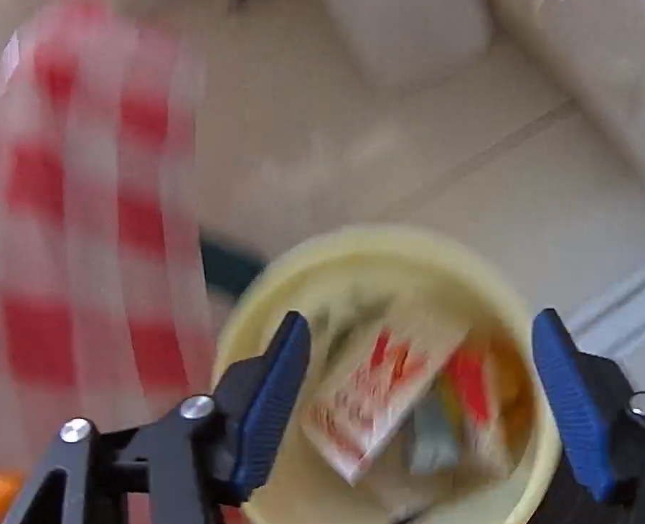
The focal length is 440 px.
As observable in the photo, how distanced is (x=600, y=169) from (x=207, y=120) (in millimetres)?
616

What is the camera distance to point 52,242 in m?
0.264

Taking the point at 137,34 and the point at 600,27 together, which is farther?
the point at 137,34

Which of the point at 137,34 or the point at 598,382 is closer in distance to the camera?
the point at 598,382

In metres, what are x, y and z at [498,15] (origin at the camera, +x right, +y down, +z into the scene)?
(0.215, -0.318, 0.472)

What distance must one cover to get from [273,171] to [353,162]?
125mm

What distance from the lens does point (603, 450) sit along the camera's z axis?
0.214 feet

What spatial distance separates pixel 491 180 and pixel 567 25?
0.219 meters

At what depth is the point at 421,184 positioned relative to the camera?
0.534 m

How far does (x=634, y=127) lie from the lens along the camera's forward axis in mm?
306

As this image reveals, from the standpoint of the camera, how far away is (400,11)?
43.8 cm

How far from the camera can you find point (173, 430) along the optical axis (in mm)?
79

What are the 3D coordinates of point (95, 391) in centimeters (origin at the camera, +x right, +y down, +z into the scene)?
(-15.0, 8.5, 25.1)

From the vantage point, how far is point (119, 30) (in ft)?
1.181

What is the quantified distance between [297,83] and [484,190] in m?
0.346

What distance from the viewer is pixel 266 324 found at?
12.33 inches

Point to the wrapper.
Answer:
(379,391)

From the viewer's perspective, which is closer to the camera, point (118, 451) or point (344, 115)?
point (118, 451)
